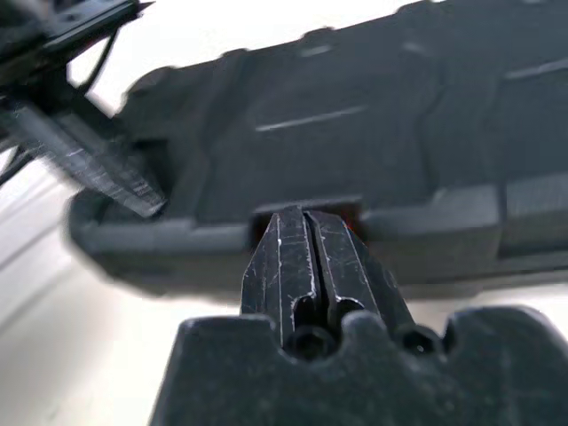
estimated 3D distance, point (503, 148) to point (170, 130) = 13.2 cm
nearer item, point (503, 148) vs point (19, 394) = Point (503, 148)
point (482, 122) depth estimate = 11.5 cm
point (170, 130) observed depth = 16.1 cm
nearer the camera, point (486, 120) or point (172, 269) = Point (486, 120)
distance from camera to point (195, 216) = 12.6 cm
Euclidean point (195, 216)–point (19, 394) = 13.6 cm
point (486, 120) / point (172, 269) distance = 12.6 cm
